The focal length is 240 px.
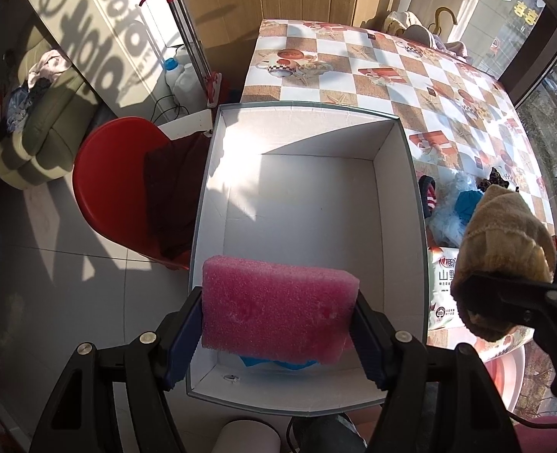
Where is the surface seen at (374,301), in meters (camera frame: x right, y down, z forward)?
(0.117, 0.091, 0.260)

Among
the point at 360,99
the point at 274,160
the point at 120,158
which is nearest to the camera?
the point at 274,160

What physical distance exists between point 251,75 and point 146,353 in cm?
44.0

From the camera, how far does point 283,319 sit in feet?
0.321

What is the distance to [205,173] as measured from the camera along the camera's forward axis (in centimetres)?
20.1

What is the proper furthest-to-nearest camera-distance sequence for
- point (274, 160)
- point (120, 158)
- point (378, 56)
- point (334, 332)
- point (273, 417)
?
point (273, 417)
point (120, 158)
point (378, 56)
point (274, 160)
point (334, 332)

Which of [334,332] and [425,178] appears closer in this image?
[334,332]

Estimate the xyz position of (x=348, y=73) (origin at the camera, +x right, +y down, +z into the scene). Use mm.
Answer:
(134, -294, 367)

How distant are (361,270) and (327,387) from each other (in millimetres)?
143

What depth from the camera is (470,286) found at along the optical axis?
7.5 centimetres

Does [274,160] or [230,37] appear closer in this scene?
[274,160]

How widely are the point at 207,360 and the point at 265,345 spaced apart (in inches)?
5.97

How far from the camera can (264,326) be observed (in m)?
0.098

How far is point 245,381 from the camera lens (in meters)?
0.200

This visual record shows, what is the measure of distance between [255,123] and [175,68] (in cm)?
97.2

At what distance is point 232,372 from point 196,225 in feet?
0.540

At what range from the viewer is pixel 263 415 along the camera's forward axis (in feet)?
2.194

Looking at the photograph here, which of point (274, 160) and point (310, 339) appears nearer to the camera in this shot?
point (310, 339)

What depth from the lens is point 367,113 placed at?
0.225 metres

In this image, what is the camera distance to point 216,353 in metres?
0.241

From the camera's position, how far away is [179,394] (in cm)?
69.3

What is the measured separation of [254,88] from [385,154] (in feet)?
0.807

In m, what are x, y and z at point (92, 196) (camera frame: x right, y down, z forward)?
(-0.385, -0.065, 0.372)
